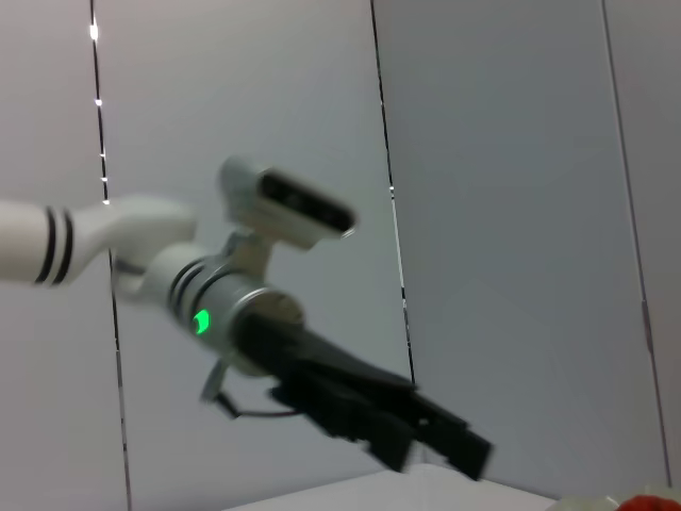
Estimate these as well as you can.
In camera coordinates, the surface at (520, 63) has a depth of 735 millimetres.
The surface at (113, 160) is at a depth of 818 millimetres.
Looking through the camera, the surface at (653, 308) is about 604 millimetres away.
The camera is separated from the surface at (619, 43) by 618 millimetres.
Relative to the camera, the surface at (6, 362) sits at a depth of 748 millimetres.
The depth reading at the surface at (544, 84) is 707 millimetres.
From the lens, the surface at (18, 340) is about 754 millimetres away.
